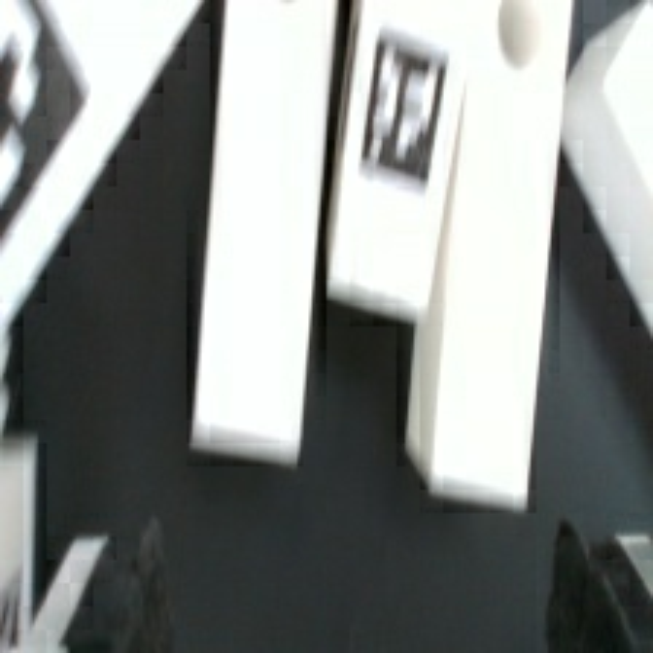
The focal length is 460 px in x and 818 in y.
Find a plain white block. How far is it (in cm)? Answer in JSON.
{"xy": [275, 77], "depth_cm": 13.2}
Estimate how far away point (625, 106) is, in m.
0.145
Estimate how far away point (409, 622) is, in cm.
17.3
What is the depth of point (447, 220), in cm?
14.3
